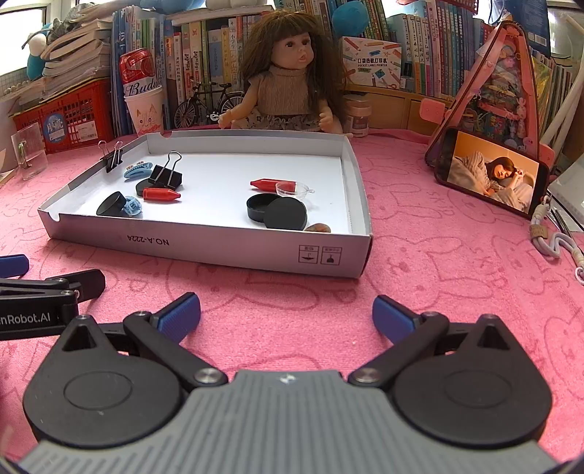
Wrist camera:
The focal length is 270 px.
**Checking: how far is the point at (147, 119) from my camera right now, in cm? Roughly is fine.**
43 cm

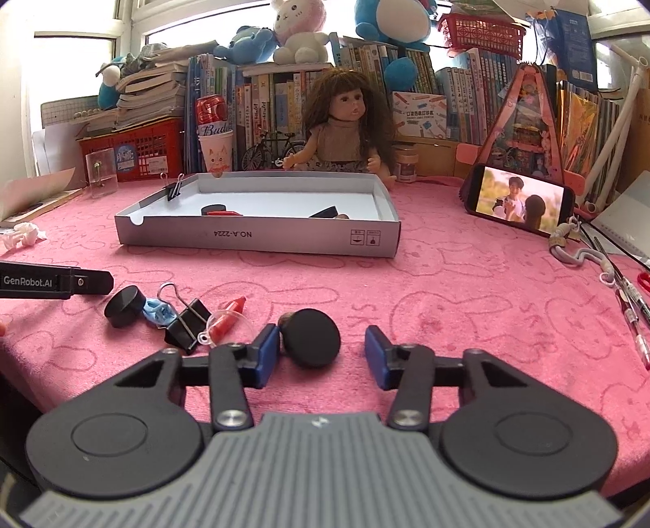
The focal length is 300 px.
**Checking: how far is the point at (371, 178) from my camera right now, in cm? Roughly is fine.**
46 cm

